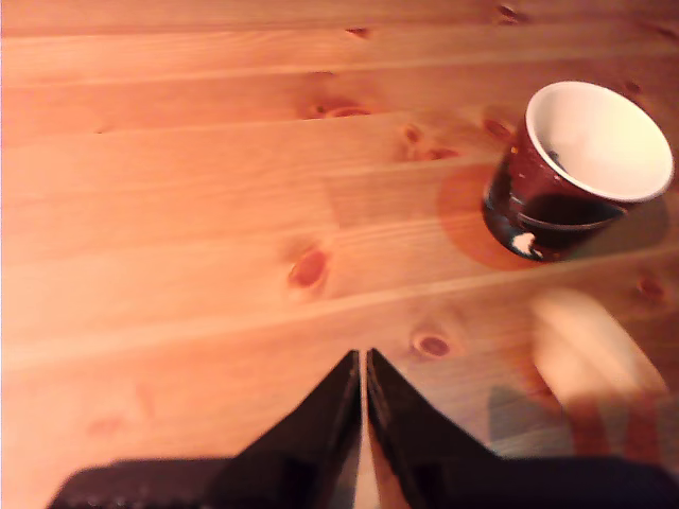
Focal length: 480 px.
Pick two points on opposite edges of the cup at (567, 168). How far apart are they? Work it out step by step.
True size ≈ 7.8 cm
Edges: (527, 106), (605, 227)
Apparent size = √((605 − 527)² + (227 − 106)²) = 144 px
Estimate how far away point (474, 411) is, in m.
0.259
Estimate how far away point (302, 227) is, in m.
0.298
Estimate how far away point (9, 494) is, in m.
0.211
